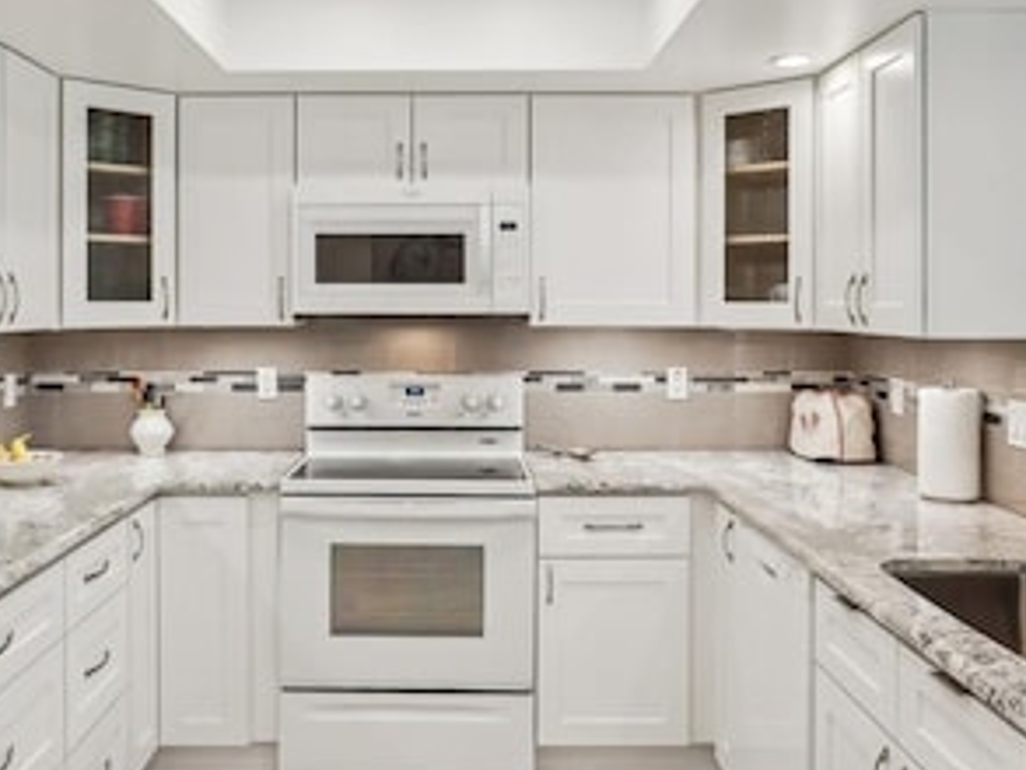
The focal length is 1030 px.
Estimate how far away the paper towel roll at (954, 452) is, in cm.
271.1
